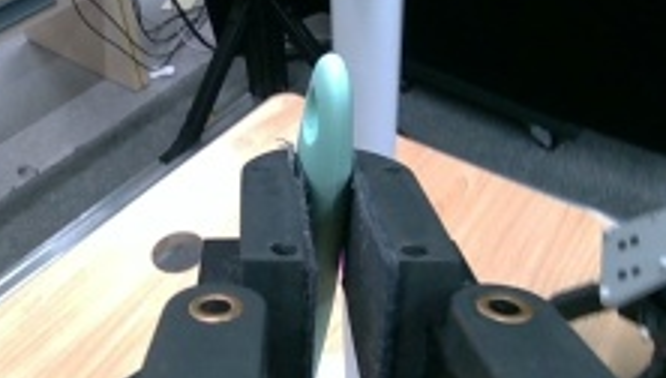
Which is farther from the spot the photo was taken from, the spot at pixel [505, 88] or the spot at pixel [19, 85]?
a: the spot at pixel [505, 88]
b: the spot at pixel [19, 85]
b
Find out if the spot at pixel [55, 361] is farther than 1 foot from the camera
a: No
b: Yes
b
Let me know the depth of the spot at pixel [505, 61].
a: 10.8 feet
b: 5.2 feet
b
